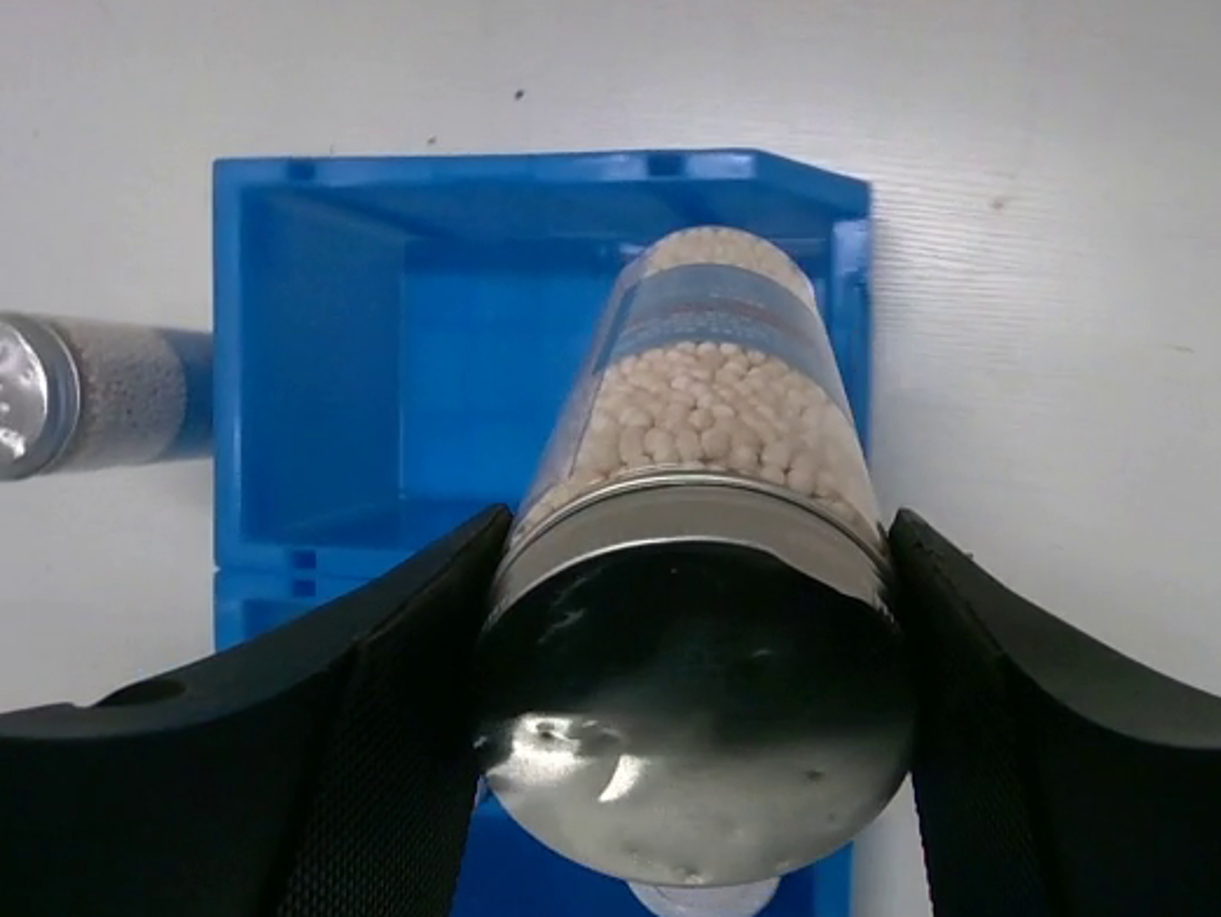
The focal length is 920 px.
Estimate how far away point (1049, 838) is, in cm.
7.0
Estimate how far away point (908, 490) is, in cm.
40.6
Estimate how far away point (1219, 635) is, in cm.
38.7
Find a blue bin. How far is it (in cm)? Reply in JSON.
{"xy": [410, 302], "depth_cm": 43.6}
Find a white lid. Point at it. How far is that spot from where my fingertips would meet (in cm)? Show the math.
Where the fingertips would meet: at (703, 525), depth ≈ 14.9 cm
White lid: at (702, 911), depth ≈ 32.4 cm
Forward = object depth - fingertip depth = 32.4 - 14.9 = 17.5 cm
Right of the fingertips ≈ -0.8 cm
Down from the fingertips ≈ 15.7 cm
Distance = √(forward² + right² + down²) = √(17.5² + (-0.8)² + 15.7²) = 23.5 cm
